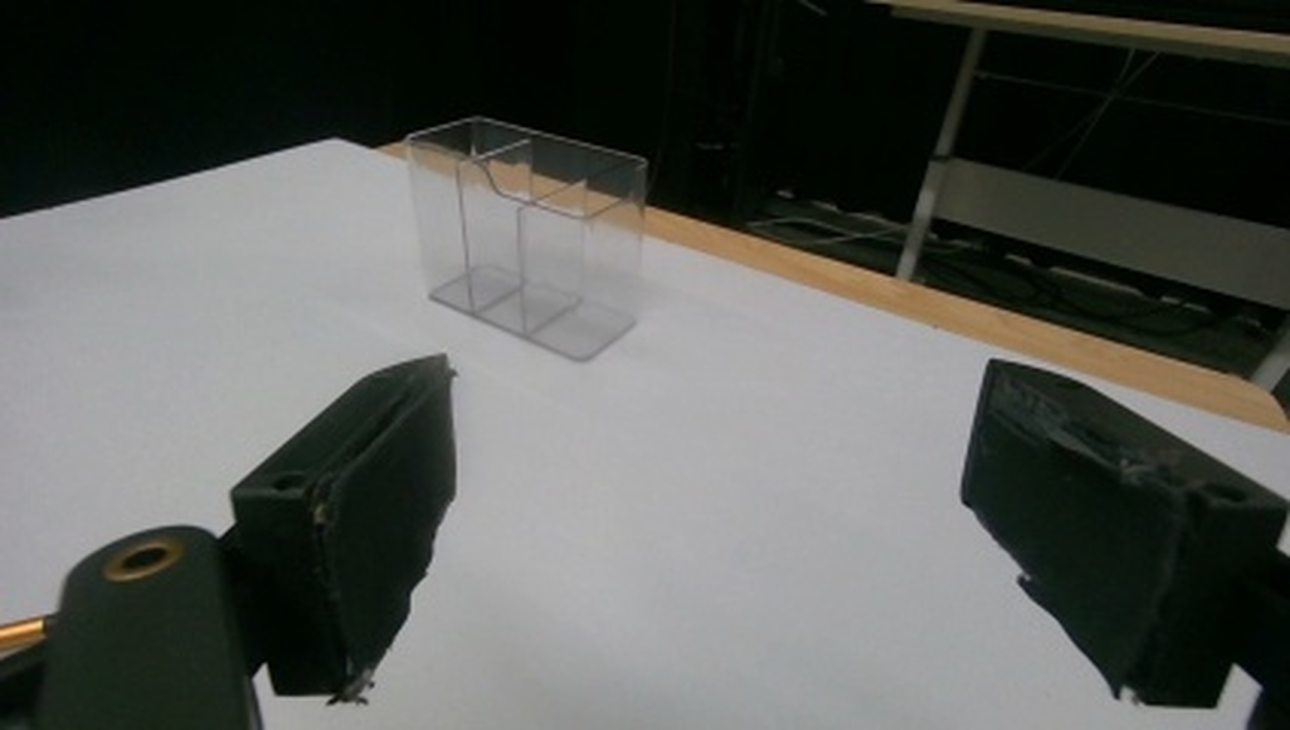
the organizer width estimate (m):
0.132
